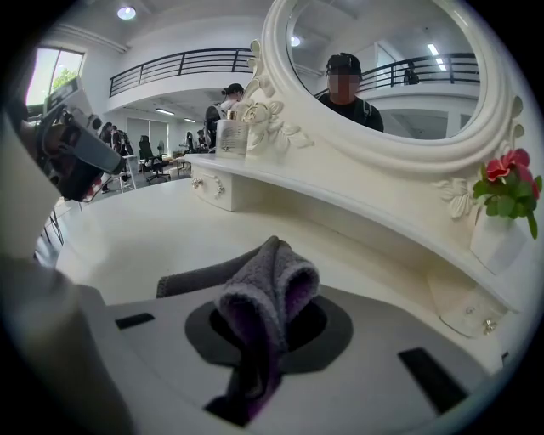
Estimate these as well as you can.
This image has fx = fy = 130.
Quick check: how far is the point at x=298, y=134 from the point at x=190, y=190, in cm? They're about 29.3 cm apart.
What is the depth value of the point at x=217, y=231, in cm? The point at x=217, y=231 sits about 18.3 cm away.
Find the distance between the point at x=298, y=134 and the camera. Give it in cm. I'd say 22.2 cm.
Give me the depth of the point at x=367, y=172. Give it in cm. It's about 17.5 cm away.
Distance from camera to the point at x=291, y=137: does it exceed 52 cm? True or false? False.
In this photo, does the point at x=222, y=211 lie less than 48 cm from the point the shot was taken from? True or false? True.
